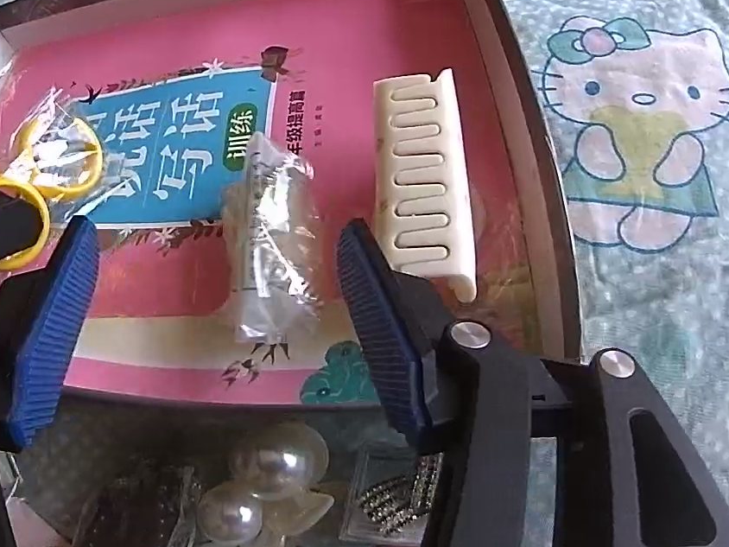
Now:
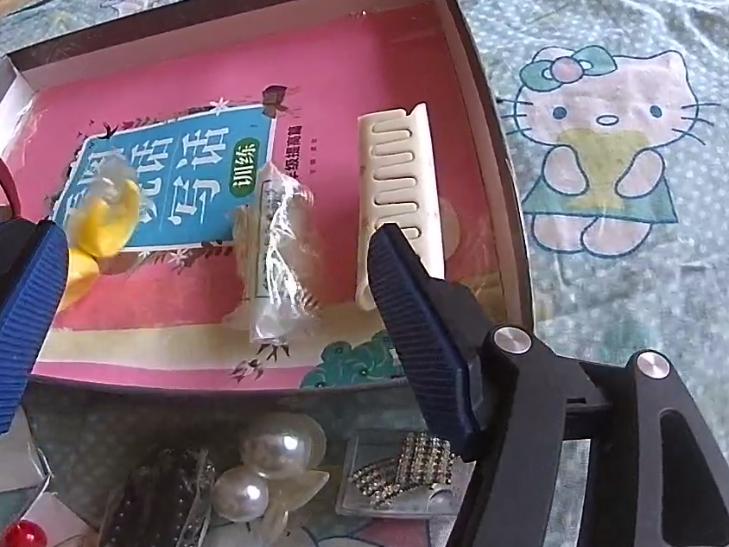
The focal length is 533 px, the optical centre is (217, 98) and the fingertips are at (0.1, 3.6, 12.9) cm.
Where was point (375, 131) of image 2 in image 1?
[394, 99]
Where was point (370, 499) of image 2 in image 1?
[380, 525]
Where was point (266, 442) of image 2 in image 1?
[261, 459]
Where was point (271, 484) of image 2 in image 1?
[266, 505]
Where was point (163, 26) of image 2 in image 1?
out of view
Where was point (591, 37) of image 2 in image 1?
[622, 9]
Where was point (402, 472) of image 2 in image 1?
[417, 497]
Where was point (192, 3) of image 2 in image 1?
out of view
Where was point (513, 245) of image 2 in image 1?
[553, 235]
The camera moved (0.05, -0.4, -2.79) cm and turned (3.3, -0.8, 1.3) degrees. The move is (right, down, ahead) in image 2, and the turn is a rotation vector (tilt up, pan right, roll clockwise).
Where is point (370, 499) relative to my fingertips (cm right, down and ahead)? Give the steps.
Same point in image 1: (380, 525)
Lens distortion: too large to triangulate
Depth ≈ 12.3 cm
Right of the camera ≈ 4.7 cm
Down from the camera ≈ 12.2 cm
Offset = (right, down, depth) - fingertips = (4.7, 12.2, 12.3) - (0.1, 3.6, 12.9) = (4.6, 8.6, -0.6) cm
Is that point where the fingertips would close? no
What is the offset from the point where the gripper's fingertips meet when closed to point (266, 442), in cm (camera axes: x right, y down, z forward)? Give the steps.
Same point in image 1: (261, 459)
Lens distortion: large, but it mostly cancels out here
With the camera's turn undone = (261, 459) rotated by (-3.3, 0.8, -1.3) degrees = (279, 505)
Shift in y = 505 - 442 = 63 px
Pixels from centre = 505 - 98 = 407 px
Depth = (focal length × move down - pixels from centre × move ahead) / shift = (533 × (-0.4) - 407 × (-2.79)) / 63 = (-213.2 - (-1135.53)) / 63 = 922.33 / 63 = 14.6 cm
Right of the camera ≈ 1.6 cm
Down from the camera ≈ 11.2 cm
Offset = (right, down, depth) - fingertips = (1.6, 11.2, 14.6) - (0.1, 3.6, 12.9) = (1.5, 7.6, 1.7) cm
Is that point where the fingertips would close? no
